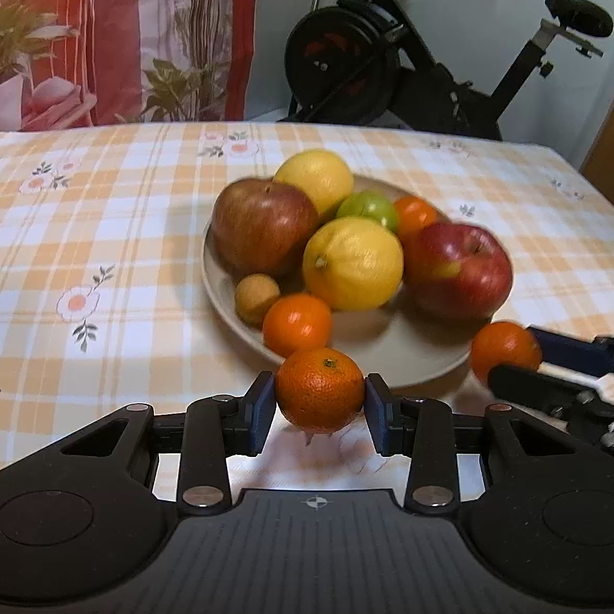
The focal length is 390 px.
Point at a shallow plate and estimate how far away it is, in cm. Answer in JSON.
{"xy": [396, 341], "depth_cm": 23.6}
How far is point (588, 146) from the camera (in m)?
1.064
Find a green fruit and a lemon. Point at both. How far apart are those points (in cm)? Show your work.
Green fruit: at (370, 205), depth ≈ 25.5 cm
Lemon: at (352, 259), depth ≈ 20.0 cm
Difference in the image plane ≈ 4.4 cm
Depth difference = 25.5 − 20.0 = 5.5 cm
Straight-line distance = √(difference in the image plane² + depth difference²) = √(4.4² + 5.5²) = 7.0 cm
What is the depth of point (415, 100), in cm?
116.1
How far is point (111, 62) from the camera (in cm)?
53.6
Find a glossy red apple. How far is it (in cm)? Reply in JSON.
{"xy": [457, 268], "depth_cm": 20.3}
